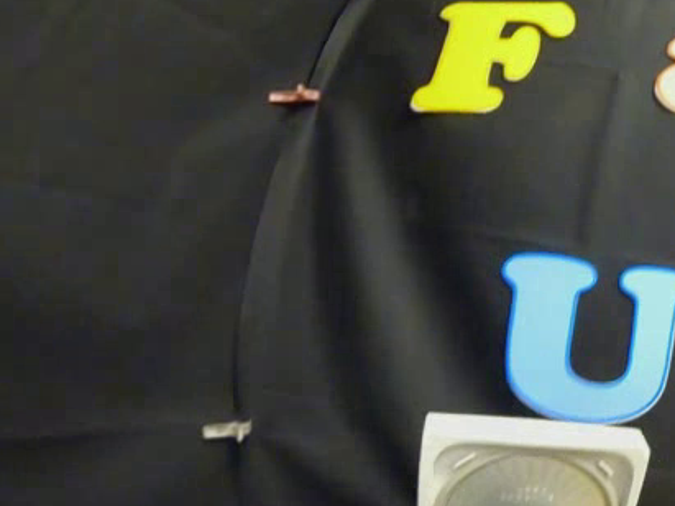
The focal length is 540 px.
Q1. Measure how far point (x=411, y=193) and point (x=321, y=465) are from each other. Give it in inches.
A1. Somewhere around 23.9 in.

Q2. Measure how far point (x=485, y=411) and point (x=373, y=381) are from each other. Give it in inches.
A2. Somewhere around 8.6 in.

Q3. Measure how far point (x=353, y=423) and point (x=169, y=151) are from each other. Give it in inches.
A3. Somewhere around 25.8 in.

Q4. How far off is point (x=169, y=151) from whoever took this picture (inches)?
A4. Roughly 35.1 in.

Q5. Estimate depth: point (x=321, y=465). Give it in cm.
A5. Roughly 95.4 cm.

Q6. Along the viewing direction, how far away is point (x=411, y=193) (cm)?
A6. The depth is 98.7 cm.

